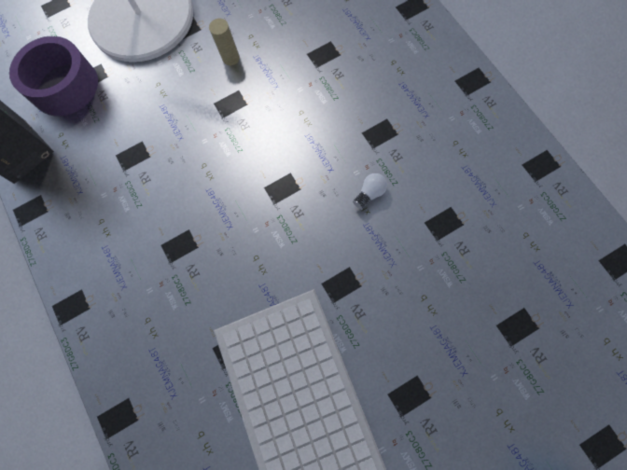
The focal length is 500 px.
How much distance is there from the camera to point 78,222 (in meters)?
0.68

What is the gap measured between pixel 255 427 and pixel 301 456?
61 mm

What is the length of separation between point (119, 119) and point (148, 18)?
0.545ft

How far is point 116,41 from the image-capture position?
753 millimetres

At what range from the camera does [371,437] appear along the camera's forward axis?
0.55 meters

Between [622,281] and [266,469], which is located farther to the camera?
[622,281]

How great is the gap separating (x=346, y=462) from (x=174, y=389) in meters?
0.22

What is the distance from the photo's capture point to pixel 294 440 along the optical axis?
556 millimetres

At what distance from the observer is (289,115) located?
0.70 m

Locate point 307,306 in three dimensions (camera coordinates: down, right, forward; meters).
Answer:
(0.085, -0.007, 0.601)

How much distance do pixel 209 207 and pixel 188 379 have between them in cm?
21.9

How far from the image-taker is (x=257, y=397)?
1.884 feet

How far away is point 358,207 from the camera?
0.64 meters

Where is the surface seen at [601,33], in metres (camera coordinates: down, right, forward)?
(-0.657, 0.935, 1.582)

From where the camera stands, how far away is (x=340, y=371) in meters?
0.58
